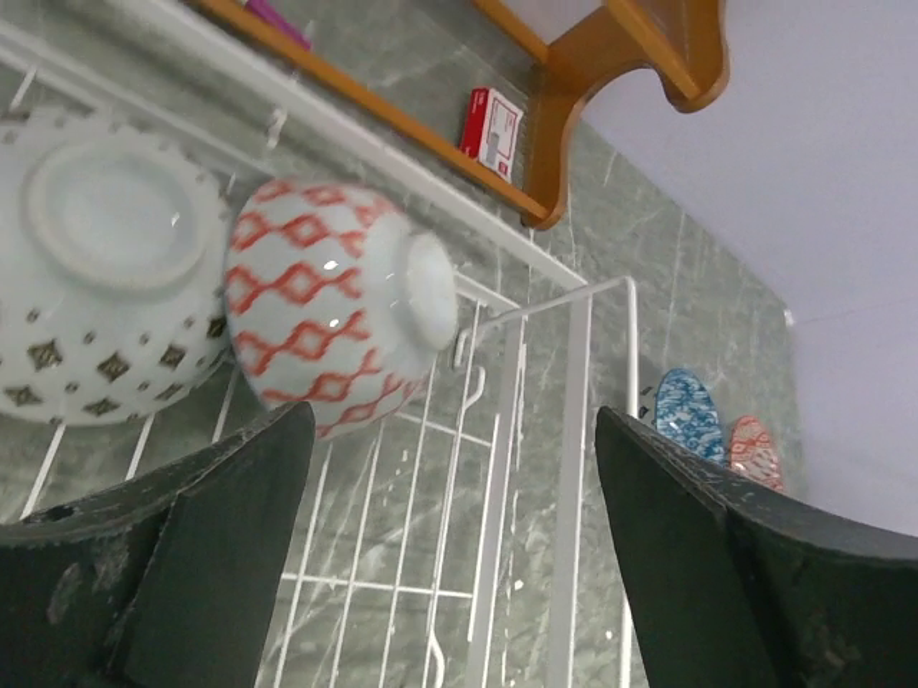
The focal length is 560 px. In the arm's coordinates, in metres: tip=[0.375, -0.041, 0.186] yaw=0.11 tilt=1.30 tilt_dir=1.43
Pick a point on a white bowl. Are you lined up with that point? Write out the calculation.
White bowl: at (116, 222)
Where the gripper would land if lowered straight down: (232, 472)
Error right in the picture ≈ -0.080 m
Error up in the picture ≈ 0.059 m
Picture right, in the arm's axes = (cos(yaw), sin(yaw)) = (cos(0.11), sin(0.11)) = (0.994, 0.110)
Picture up, in the arm's axes = (-sin(yaw), cos(yaw)) = (-0.110, 0.994)
Move = error right × picture right + error up × picture up = -0.080 × (0.994, 0.110) + 0.059 × (-0.110, 0.994) = (-0.086, 0.050) m
New position = tip + move = (0.375, -0.041) + (-0.086, 0.050) = (0.289, 0.009) m
Length of the move = √((-0.086)² + 0.050²) = 0.099 m
Lined up (within 0.02 m)? 0.099 ≥ 0.02, so no
